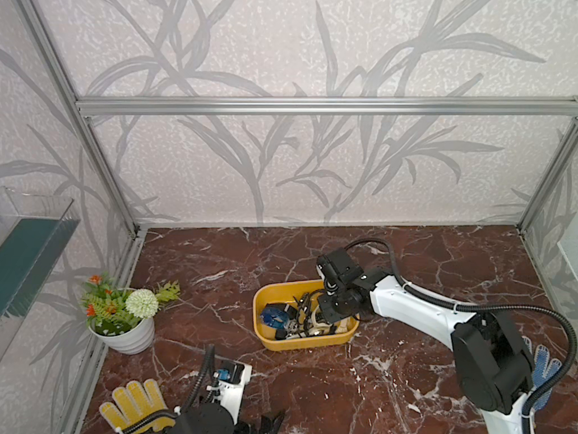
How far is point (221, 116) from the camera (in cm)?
100.9
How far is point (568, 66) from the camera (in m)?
0.918
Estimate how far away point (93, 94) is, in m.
0.955
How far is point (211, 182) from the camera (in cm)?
115.9
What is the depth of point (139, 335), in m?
0.906
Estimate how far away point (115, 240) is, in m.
1.204
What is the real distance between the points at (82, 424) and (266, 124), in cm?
79.0
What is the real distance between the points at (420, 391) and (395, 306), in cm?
34.4
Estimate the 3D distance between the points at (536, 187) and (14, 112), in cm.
126.4
